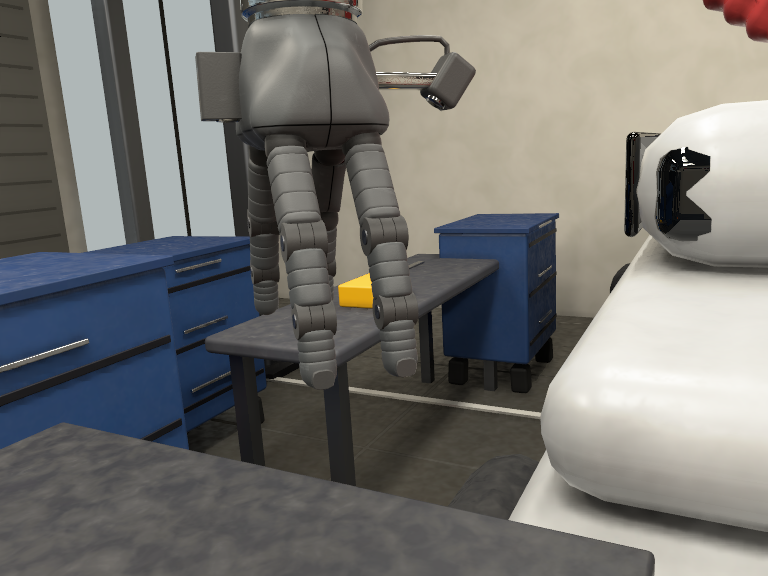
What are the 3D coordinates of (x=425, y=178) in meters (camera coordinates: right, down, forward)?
(0.353, -0.931, 5.299)

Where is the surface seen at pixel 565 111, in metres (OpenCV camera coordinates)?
(1.360, -1.322, 4.670)

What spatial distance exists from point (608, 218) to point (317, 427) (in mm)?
2811

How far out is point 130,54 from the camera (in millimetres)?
4959

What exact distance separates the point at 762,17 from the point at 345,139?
11.17 inches

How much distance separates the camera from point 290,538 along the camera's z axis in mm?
818

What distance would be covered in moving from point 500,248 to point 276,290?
2997 millimetres

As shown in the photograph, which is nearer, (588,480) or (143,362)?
(588,480)

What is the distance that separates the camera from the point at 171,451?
109.1 cm

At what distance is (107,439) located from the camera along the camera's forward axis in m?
1.156

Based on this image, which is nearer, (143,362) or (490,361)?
(143,362)

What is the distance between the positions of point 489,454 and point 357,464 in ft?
1.944

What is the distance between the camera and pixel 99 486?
0.984m

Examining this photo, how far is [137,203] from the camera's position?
16.073 ft

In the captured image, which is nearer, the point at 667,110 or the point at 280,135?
the point at 280,135

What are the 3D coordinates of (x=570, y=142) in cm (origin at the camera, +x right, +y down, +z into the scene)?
(140.6, -109.7, 470.0)

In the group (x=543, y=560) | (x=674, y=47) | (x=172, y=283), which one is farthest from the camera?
(x=674, y=47)

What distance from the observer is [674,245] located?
174.7 centimetres

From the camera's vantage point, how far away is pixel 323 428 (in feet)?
10.396

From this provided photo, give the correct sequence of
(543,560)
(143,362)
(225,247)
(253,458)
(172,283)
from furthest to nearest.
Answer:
(225,247) > (172,283) > (253,458) > (143,362) > (543,560)

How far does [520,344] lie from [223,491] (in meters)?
2.614

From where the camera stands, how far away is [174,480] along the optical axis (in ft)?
3.243

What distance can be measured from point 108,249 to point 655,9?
3.832 meters
